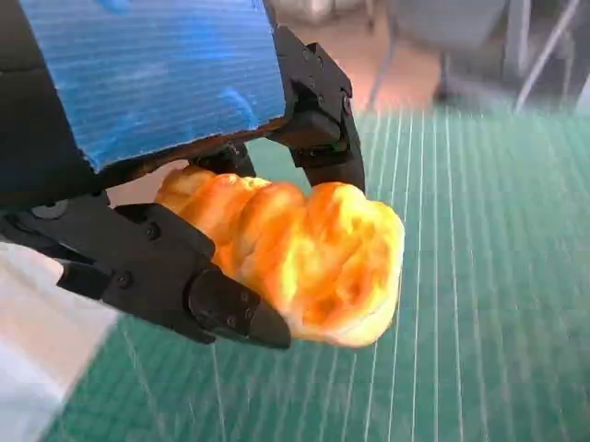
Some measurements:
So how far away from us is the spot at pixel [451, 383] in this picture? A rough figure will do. 17 centimeters.
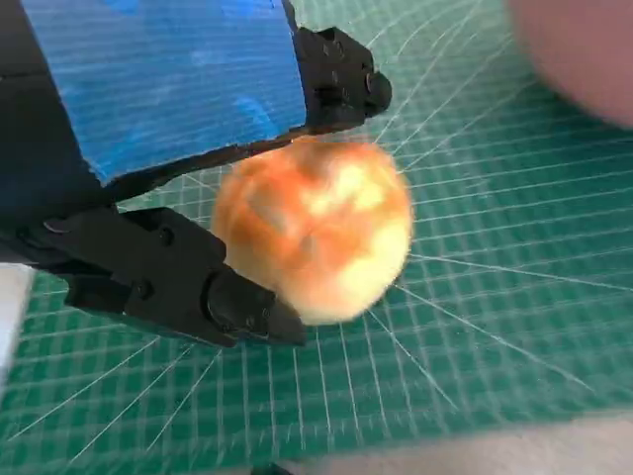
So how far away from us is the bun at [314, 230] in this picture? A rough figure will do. 12 centimeters.
